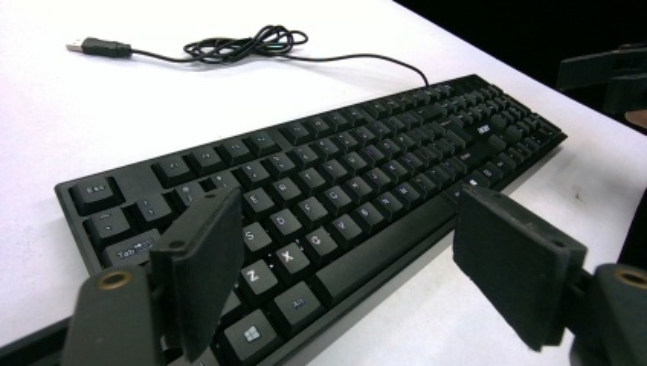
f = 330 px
Prompt: Which is nearer to us in this shot, the point at [399, 171] or the point at [200, 177]? Reply in plain English.
Response: The nearer one is the point at [200, 177].

Prompt: What's the 3D distance the point at [263, 255] to the point at [183, 304]? Reply in plain English.
Response: Roughly 95 millimeters in a straight line.

Prompt: depth check: the point at [263, 255] vs the point at [183, 304], which is farther
Reply in plain English.
Response: The point at [263, 255], it's more distant.

Prompt: From where this photo was taken, how far away is the point at [408, 266]? Reply in plain English.
Response: It's roughly 184 millimeters from the lens.

Prompt: Where along the depth axis is the point at [496, 322], counting from the camera? Reply in plain English.
Response: 187 millimeters.

Prompt: Q: distance between the point at [408, 266] and the point at [200, 177]? Reply in plain English.
Response: I'd say 125 millimeters.

Prompt: Roughly how far is the point at [496, 322] from the point at [179, 26] in the actual scene? Reply in plain English.
Response: Somewhere around 382 millimeters.

Prompt: How far off is the point at [179, 26] from whoever took this picture? Reply in plain English.
Response: Approximately 344 millimeters.

